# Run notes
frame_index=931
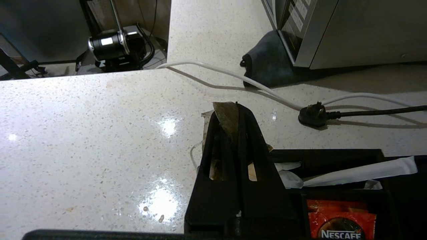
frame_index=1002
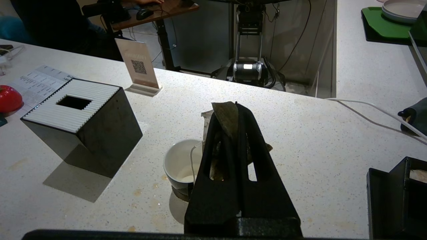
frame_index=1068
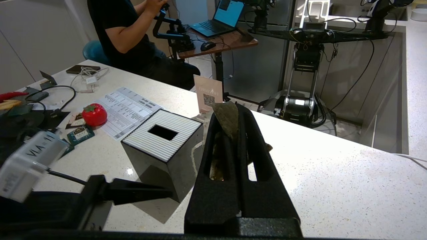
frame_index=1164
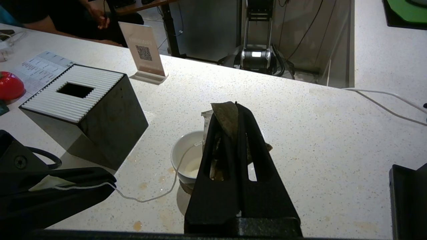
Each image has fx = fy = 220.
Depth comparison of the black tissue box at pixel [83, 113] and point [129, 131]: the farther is point [129, 131].
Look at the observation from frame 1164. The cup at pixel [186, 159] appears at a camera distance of 34.1 centimetres.
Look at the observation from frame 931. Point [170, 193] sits 27.4 centimetres from the camera.
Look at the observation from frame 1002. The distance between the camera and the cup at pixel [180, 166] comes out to 38.2 centimetres.
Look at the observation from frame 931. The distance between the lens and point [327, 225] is 20.3 centimetres.
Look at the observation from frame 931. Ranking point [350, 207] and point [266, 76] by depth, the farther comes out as point [266, 76].
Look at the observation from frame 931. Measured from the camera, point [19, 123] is 34.8 centimetres away.
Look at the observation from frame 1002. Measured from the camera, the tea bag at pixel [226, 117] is 10.4 centimetres away.
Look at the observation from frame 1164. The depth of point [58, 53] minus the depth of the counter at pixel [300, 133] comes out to 32.5 centimetres.
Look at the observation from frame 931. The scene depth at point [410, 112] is 33.6 centimetres.
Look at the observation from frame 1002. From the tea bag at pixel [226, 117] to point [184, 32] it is 187.8 centimetres.
